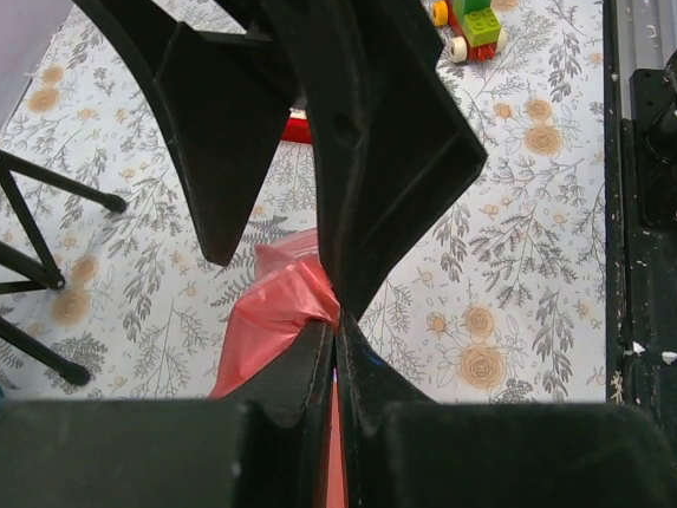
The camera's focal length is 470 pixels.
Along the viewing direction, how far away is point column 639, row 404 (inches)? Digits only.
15.6
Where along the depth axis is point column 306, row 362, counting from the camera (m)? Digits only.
0.099
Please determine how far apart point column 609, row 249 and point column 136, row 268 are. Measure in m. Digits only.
0.480
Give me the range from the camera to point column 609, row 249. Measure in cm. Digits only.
45.3
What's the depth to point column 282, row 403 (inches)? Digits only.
3.0
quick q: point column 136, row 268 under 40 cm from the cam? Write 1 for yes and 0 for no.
0
